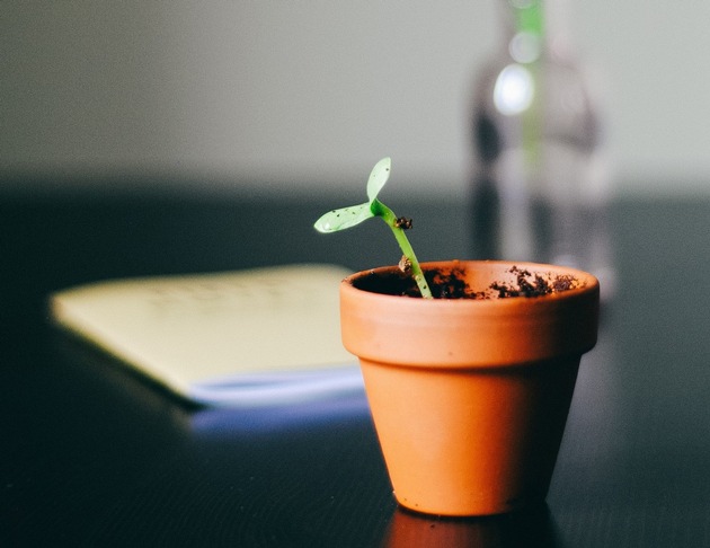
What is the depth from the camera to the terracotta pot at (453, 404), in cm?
46.1
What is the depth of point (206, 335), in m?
0.672
